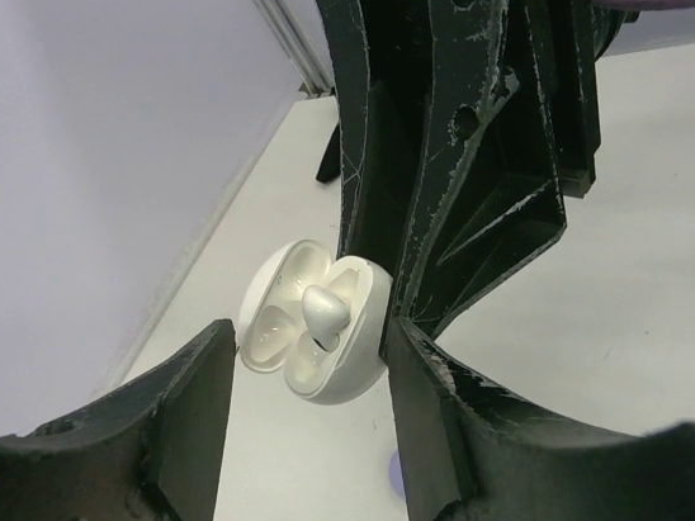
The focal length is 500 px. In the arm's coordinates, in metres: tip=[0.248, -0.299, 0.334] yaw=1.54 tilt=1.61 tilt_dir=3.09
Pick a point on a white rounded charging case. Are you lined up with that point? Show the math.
White rounded charging case: at (313, 309)
Going straight down, the gripper lands at: (315, 334)
Offset right in the image ≈ 0.002 m
Offset up in the image ≈ 0.006 m
Image right, in the arm's axes = (cos(yaw), sin(yaw)) = (cos(1.54), sin(1.54)) = (0.031, 1.000)
Image up, in the arm's axes = (-sin(yaw), cos(yaw)) = (-1.000, 0.031)
Move = offset right · image right + offset up · image up = 0.002 · (0.031, 1.000) + 0.006 · (-1.000, 0.031) = (-0.006, 0.002) m
Goal = tip + move = (0.248, -0.299) + (-0.006, 0.002) = (0.242, -0.297) m
Distance to move = √((-0.006)² + 0.002²) = 0.006 m
Lined up (within 0.02 m)? 0.006 < 0.02, so yes
